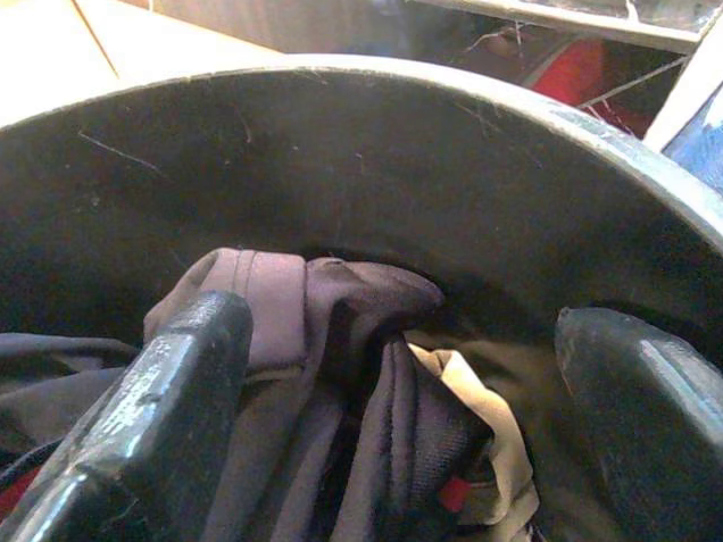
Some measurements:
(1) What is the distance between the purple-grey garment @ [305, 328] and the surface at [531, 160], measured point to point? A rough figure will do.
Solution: 9 cm
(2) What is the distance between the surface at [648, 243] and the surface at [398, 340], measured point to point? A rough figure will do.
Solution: 10 cm
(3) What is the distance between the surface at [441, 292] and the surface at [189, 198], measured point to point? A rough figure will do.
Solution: 12 cm
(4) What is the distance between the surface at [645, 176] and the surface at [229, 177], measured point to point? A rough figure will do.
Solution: 16 cm
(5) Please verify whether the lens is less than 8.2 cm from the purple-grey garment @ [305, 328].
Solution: No
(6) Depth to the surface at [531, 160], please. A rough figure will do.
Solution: 12 cm
